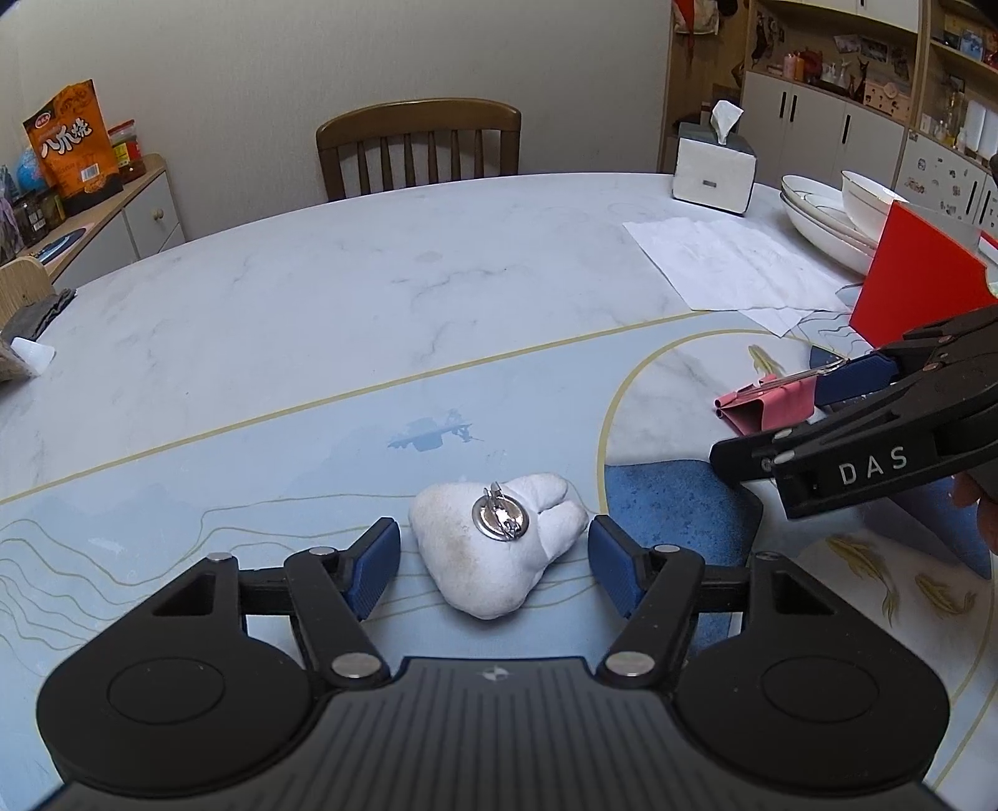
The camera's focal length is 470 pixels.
Along the camera axes (x right, y down, z forward), how far is the white brooch from the camera in each direction? Give signed values in mm. (2, 40, 136)
